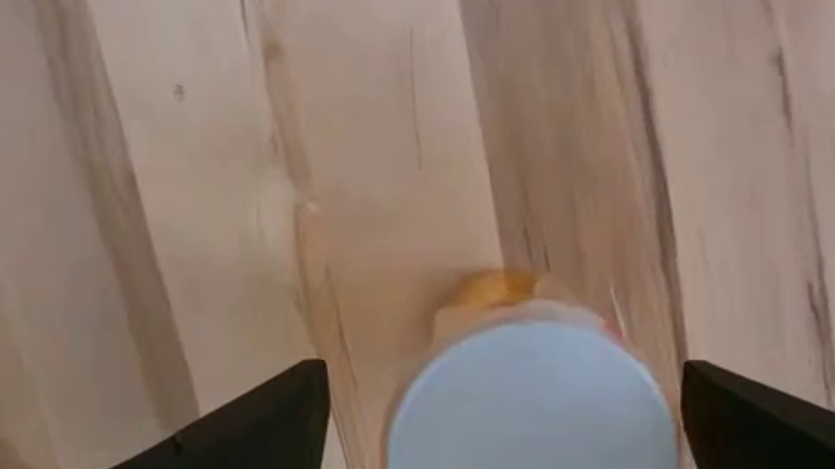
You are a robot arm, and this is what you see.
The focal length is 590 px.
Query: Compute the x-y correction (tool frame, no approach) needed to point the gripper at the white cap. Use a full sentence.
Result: The lateral and vertical move bringing the gripper in line with the white cap is 0.1 cm right and 0.1 cm down.
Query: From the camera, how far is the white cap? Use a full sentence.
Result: The picture puts the white cap at a depth of 9.2 cm.
